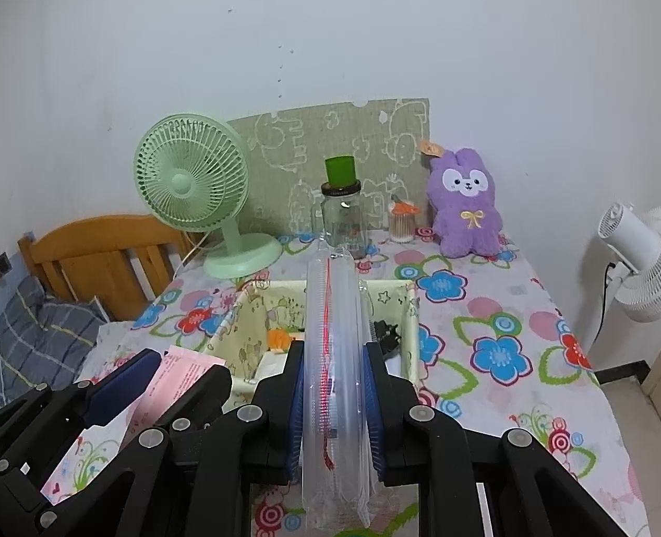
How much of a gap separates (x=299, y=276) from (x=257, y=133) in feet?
1.08

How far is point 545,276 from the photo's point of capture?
2.339 ft

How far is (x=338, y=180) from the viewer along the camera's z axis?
543mm

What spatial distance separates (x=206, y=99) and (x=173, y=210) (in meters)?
0.30

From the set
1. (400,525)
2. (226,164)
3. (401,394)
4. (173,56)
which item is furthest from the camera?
(173,56)

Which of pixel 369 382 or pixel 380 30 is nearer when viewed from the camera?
pixel 369 382

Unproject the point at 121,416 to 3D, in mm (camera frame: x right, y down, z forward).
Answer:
(-276, 194, 326)

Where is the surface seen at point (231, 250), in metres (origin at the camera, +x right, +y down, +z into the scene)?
(-0.205, -0.037, 0.645)

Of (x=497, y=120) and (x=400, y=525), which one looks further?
(x=497, y=120)

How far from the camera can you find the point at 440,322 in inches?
16.53

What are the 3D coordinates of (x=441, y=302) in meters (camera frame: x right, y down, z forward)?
(0.165, 0.051, 0.456)

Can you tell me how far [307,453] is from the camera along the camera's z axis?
0.283ft

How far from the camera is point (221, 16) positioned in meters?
0.50

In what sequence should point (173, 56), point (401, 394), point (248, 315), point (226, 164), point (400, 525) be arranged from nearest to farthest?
point (401, 394), point (400, 525), point (248, 315), point (226, 164), point (173, 56)

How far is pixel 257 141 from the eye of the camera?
2.137ft

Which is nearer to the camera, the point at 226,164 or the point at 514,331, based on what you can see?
the point at 514,331

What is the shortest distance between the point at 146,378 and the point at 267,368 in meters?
0.23

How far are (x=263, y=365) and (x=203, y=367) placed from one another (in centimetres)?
23.1

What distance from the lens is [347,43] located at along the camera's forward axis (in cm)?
52.3

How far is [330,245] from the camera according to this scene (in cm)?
60.0

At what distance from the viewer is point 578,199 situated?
0.60 meters

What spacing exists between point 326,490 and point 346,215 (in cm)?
51.2

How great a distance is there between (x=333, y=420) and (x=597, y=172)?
0.84m
